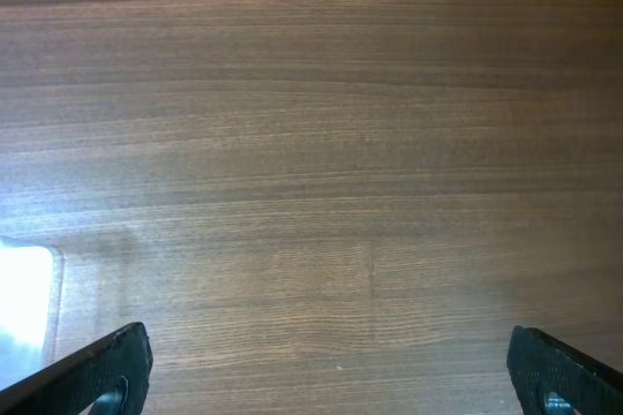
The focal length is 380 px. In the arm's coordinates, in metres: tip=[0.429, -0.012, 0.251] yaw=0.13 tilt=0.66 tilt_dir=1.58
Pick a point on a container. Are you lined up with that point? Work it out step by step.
Container: pixel (14, 311)
Spot straight below the gripper: (314, 304)
Offset right in the picture ≈ -0.270 m
Offset up in the picture ≈ -0.008 m
Picture right, in the arm's axes = (cos(yaw), sin(yaw)) = (cos(0.13), sin(0.13)) = (0.992, 0.130)
Picture up, in the arm's axes = (-sin(yaw), cos(yaw)) = (-0.130, 0.992)
Move = offset right · picture right + offset up · picture up = -0.270 · (0.992, 0.130) + (-0.008) · (-0.130, 0.992) = (-0.267, -0.043) m
Target = tip + move = (0.429, -0.012) + (-0.267, -0.043) = (0.162, -0.055) m
Distance to move = √((-0.267)² + (-0.043)²) = 0.270 m
Lined up (within 0.02 m)? 0.270 ≥ 0.02, so no
